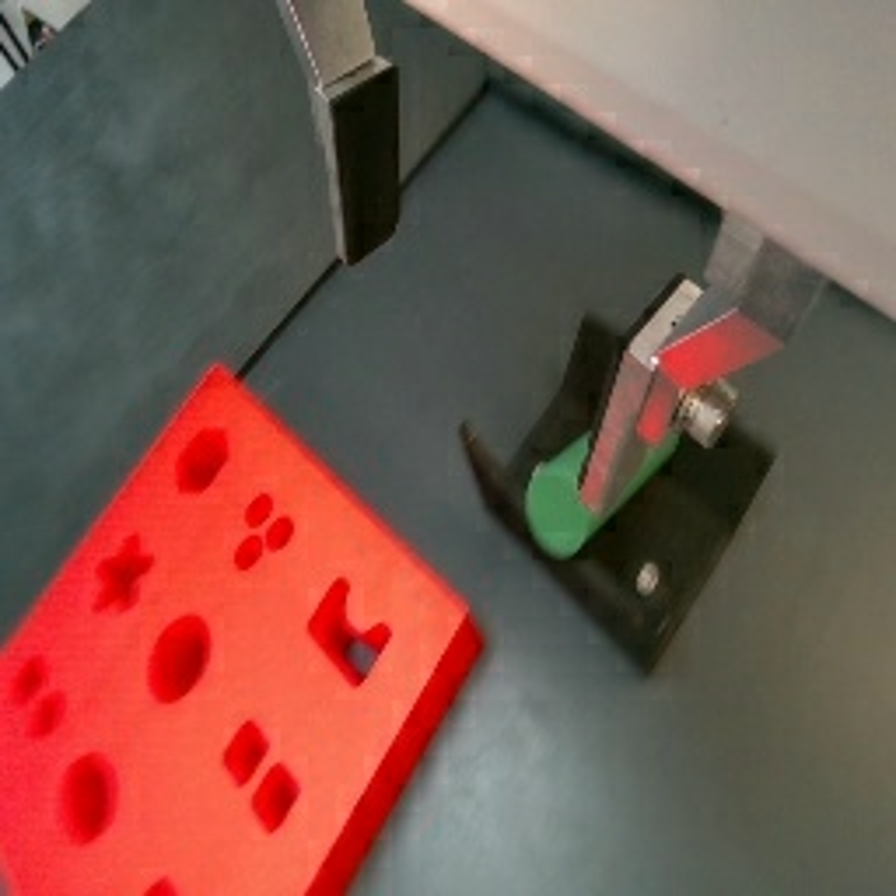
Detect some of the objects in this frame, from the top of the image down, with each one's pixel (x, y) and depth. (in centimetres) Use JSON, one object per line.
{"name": "green cylinder", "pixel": [558, 519], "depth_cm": 25.1}
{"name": "black plastic holder", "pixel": [638, 579], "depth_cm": 29.5}
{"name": "red shape sorting board", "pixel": [239, 670], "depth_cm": 29.4}

